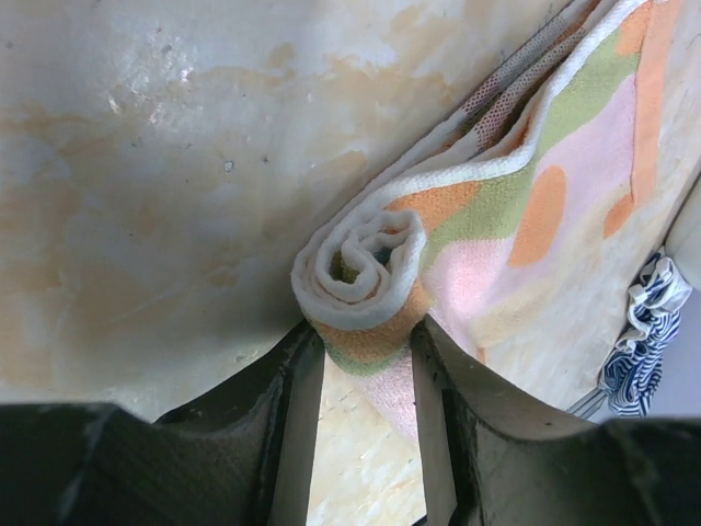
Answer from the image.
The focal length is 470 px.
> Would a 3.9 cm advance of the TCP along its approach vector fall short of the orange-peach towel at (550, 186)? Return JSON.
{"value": true}
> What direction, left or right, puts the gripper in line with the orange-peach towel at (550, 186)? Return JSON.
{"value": "right"}
